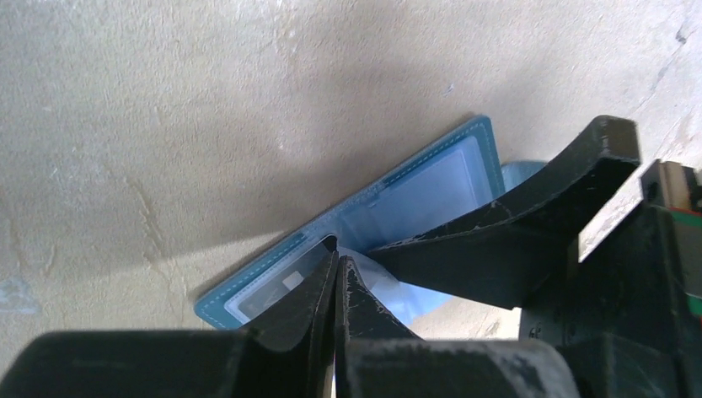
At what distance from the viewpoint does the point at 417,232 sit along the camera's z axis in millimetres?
190

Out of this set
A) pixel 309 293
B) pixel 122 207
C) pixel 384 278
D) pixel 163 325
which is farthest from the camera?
pixel 384 278

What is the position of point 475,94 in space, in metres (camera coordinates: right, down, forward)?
(0.058, -0.049, 0.167)

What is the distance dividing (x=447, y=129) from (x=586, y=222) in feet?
0.25

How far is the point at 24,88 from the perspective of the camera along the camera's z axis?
10.6 cm

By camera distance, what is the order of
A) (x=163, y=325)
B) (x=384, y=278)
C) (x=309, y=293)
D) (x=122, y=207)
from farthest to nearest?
(x=384, y=278), (x=163, y=325), (x=122, y=207), (x=309, y=293)

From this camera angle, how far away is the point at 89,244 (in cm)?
13.3

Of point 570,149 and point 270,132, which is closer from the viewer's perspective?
point 570,149

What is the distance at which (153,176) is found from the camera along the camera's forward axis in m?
0.13

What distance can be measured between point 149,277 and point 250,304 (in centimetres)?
4.6

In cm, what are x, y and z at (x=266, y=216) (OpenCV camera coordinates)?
(-3.6, 0.7, 15.6)

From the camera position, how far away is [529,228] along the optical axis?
124 millimetres

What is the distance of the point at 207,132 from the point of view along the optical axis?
131mm

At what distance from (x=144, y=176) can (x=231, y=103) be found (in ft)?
0.13

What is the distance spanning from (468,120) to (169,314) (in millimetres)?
163

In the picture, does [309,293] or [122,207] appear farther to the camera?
[122,207]

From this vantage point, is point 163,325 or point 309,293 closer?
point 309,293

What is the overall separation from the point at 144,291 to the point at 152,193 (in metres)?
0.05

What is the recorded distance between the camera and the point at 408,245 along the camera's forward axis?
0.16 metres

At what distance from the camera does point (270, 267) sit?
0.546ft

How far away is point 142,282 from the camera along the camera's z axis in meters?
0.15

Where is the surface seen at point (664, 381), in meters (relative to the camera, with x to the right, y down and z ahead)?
(0.056, 0.032, 0.062)

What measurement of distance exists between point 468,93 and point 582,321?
4.14 inches
